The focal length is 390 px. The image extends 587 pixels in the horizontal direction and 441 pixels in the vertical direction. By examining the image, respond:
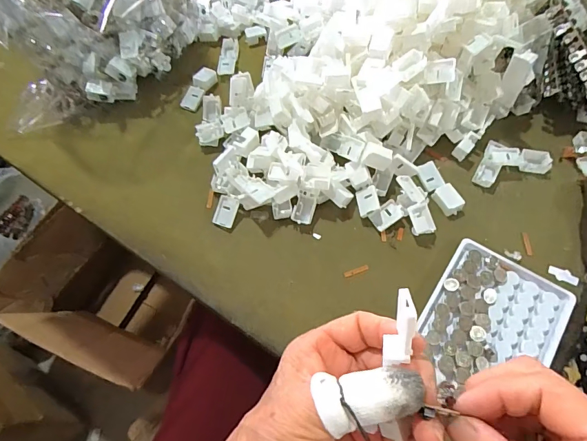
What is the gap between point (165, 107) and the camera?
43.9 centimetres

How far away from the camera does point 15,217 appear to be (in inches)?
41.17

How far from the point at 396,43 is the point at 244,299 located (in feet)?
0.90

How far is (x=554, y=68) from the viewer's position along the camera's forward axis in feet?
1.26

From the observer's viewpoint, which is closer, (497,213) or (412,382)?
(412,382)

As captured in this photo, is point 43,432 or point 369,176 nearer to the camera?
point 369,176

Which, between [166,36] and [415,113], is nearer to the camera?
[415,113]

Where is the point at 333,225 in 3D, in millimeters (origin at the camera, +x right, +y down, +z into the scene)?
(37, 5, 360)

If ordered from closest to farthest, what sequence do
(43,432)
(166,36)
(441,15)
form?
1. (441,15)
2. (166,36)
3. (43,432)

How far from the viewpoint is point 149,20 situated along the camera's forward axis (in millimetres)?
407

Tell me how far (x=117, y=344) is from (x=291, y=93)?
2.088 feet

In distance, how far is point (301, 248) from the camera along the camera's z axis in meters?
0.35

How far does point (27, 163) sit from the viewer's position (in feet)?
1.34

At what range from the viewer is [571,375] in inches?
11.13

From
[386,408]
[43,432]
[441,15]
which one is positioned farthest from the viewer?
[43,432]

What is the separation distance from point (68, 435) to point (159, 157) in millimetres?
809

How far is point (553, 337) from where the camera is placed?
30.0 centimetres

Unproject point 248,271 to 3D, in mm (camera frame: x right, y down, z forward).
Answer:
(-39, 44, 340)

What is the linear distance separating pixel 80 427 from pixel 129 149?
0.81m

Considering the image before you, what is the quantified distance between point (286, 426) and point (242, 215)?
21.1 centimetres

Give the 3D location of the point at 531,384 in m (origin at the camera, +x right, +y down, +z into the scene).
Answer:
(0.109, 0.075, 0.180)

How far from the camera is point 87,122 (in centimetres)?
43.4

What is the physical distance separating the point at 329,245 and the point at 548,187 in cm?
21.4
